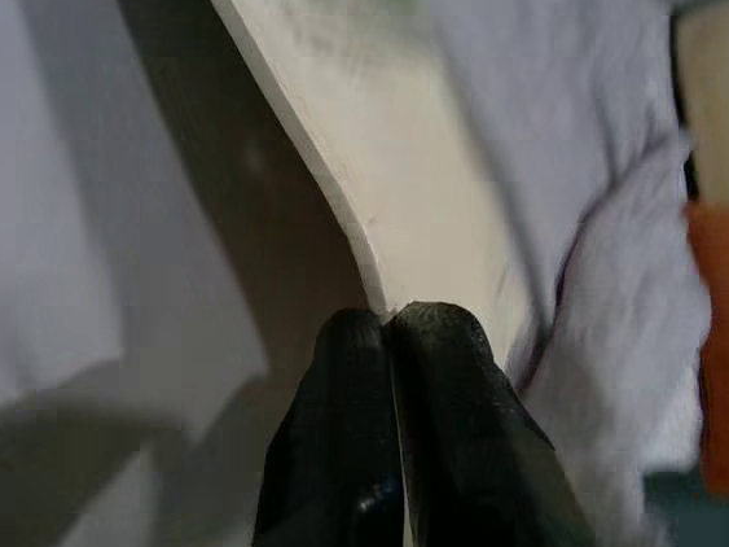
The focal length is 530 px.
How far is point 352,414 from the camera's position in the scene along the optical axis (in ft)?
0.216

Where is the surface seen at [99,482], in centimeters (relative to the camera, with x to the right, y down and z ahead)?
(-5.2, 4.1, 10.0)

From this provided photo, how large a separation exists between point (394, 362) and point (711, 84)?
3.460 ft

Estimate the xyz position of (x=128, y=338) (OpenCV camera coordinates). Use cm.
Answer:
(-4.9, 1.4, 10.7)

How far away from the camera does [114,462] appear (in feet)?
0.335

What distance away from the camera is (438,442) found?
0.212ft

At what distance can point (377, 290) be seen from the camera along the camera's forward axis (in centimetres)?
9.8

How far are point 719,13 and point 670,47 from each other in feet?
0.278

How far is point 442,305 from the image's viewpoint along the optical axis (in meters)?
0.090

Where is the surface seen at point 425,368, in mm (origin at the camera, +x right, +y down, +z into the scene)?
(9, 14, 74)

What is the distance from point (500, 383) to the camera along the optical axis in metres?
0.071

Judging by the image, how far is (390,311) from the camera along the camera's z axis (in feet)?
0.329

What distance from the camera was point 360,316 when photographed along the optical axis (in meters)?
0.089

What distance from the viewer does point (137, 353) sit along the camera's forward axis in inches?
4.26
